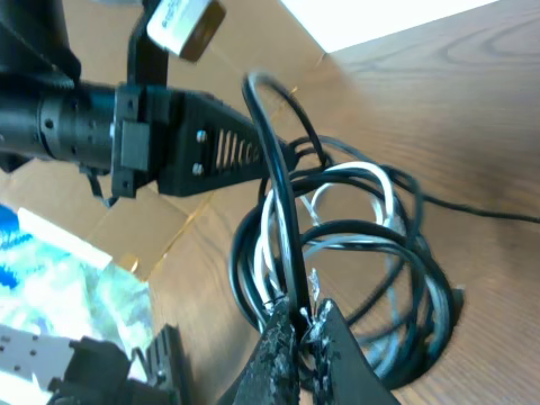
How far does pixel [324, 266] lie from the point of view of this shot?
46.0 cm.
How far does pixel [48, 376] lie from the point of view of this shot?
40.5 cm.
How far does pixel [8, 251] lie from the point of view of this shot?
91.1 cm.
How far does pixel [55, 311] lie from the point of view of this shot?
97.3 cm.
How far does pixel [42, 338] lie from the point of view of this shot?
43.0 cm.
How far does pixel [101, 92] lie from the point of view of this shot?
23.6 cm.
